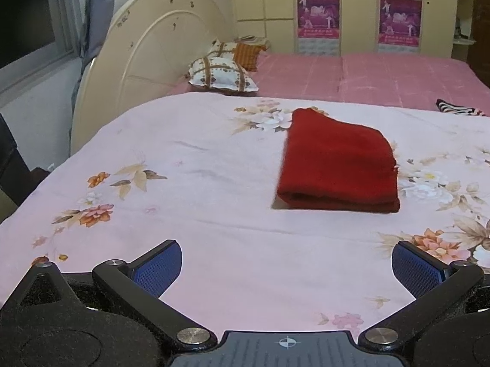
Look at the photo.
Operator: Relative to the red garment seen at column 337, row 165, is steering to the left a move toward or away from it?
Robot: away from
Operator: If you stood beside the camera facing the same way as the lens, which side is the cream headboard seen at column 145, row 50 on, left or right?
Robot: left
